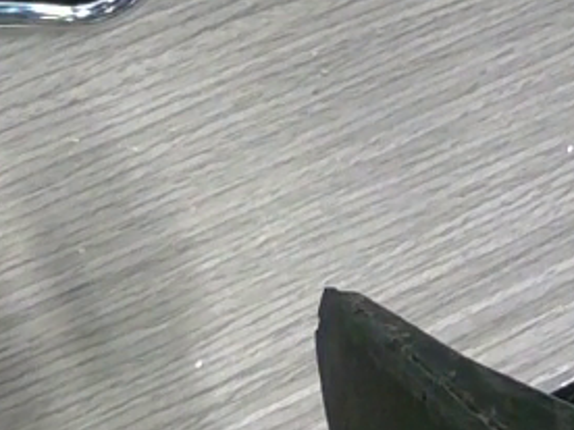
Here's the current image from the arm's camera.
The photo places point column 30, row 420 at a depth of 197 millimeters.
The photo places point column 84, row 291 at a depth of 202 millimeters.
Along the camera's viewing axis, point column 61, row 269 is 200 millimeters out.
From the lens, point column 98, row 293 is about 203 millimeters away.
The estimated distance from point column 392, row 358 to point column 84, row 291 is 106 millimeters.
